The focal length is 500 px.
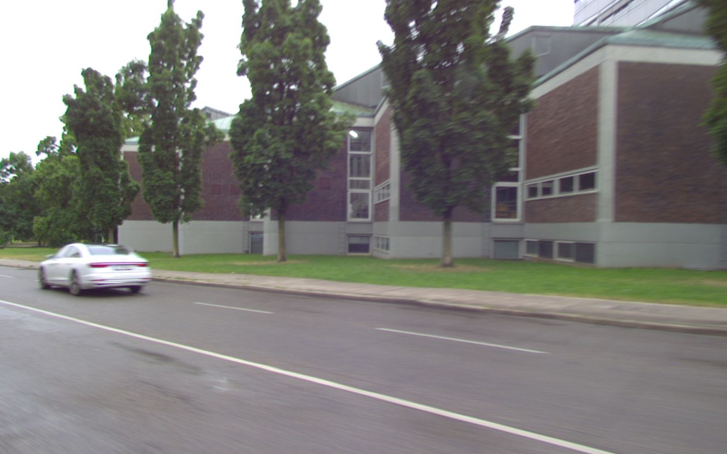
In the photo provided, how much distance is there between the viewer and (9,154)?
6686 centimetres

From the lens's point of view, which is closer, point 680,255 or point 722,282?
point 722,282

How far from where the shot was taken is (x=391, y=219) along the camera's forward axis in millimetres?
26140

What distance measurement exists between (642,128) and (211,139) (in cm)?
2499

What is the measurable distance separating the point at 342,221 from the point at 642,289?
856 inches

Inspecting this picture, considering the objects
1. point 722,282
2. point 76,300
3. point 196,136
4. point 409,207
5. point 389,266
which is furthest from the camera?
point 196,136

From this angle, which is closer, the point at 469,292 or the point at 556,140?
the point at 469,292

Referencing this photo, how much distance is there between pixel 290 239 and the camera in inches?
1282

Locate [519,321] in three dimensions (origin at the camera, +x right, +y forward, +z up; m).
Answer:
(3.13, 10.28, -1.86)

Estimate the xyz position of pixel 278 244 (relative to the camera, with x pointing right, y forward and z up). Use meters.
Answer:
(-5.51, 32.47, -1.10)

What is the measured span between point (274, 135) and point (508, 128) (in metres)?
11.0

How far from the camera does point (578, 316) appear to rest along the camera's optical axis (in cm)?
1007

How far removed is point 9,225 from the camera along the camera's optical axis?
66917mm

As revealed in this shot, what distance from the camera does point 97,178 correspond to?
37153mm

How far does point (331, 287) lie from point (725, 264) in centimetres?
1581

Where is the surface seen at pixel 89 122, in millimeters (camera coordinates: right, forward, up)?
(-20381, 36838, 7527)

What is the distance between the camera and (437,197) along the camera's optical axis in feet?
64.2

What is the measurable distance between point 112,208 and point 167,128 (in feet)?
34.9

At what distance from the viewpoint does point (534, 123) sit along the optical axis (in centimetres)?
2597

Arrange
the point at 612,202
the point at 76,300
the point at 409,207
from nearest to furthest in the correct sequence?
1. the point at 76,300
2. the point at 612,202
3. the point at 409,207

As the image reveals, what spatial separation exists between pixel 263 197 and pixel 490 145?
11520 mm

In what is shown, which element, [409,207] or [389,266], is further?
[409,207]

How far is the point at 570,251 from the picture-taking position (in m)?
27.1
